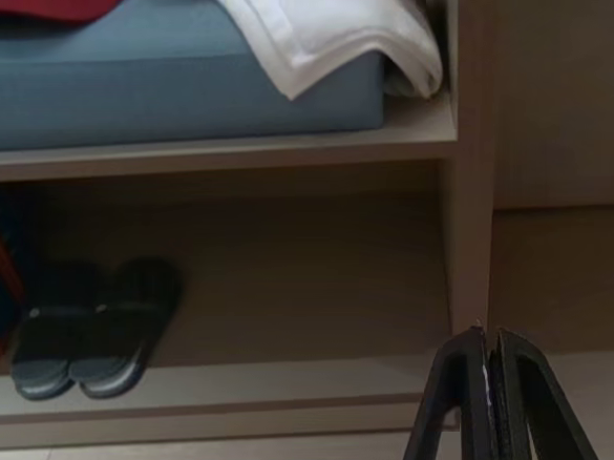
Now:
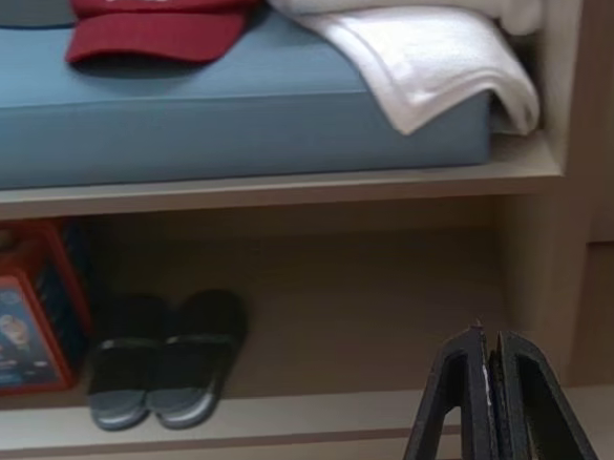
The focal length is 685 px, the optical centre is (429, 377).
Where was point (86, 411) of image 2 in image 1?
[9, 380]
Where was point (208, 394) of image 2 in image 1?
[132, 363]
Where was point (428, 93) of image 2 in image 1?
[309, 55]
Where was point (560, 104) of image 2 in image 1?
[454, 65]
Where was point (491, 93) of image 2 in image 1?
[380, 54]
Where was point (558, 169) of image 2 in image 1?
[455, 134]
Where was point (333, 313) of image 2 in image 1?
[268, 280]
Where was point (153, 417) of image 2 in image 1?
[77, 386]
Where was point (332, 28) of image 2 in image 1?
out of view
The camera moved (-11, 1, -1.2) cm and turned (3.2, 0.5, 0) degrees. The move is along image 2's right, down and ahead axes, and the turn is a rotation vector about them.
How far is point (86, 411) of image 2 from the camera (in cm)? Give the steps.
In image 1: (9, 380)
Lens distortion: small
Corrected for the turn = (9, 380) rotated by (-3.2, -0.5, 0) degrees = (0, 418)
Disparity in x = 0 - 86 = -86 px
Pixels from centre = 0 - 429 = -429 px
Depth = (focal length · move right - pixels from centre · move ahead) / disparity = (685 · (-11) - (-429) · (-1.2)) / (-86) = (-7535 - 514.8) / (-86) = -8049.8 / (-86) = 93.6 cm
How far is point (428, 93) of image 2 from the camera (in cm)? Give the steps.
In image 1: (309, 55)
Lens distortion: small
Corrected for the turn = (309, 55) rotated by (-3.2, -0.5, 0) degrees = (306, 100)
Disparity in x = 306 - 428 = -122 px
Pixels from centre = 306 - 429 = -123 px
Depth = (focal length · move right - pixels from centre · move ahead) / disparity = (685 · (-11) - (-123) · (-1.2)) / (-122) = (-7535 - 147.6) / (-122) = -7682.6 / (-122) = 63.0 cm
